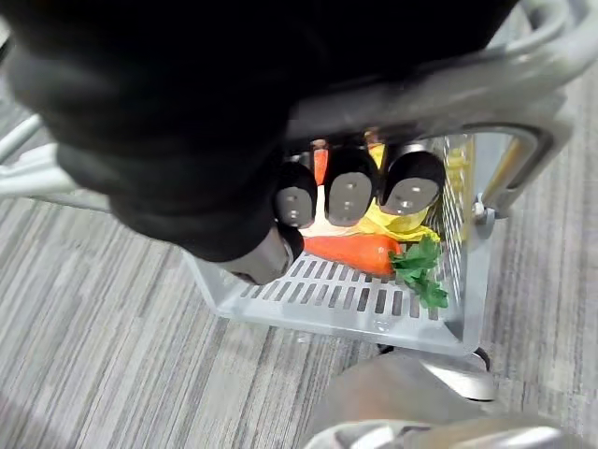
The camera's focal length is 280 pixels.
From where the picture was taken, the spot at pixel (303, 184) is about 0.09 m away.
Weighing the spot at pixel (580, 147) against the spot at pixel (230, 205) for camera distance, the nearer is the spot at pixel (230, 205).
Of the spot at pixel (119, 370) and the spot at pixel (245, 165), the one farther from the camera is the spot at pixel (119, 370).
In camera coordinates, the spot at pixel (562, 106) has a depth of 0.06 m.
